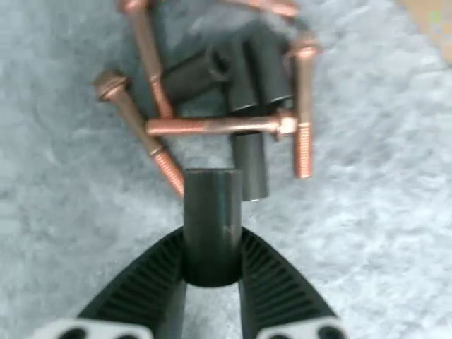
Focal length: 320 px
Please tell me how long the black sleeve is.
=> 3.9 cm
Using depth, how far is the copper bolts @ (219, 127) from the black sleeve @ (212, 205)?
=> 6.7 cm
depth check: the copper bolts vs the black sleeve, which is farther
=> the copper bolts
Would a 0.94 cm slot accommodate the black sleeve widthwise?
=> no
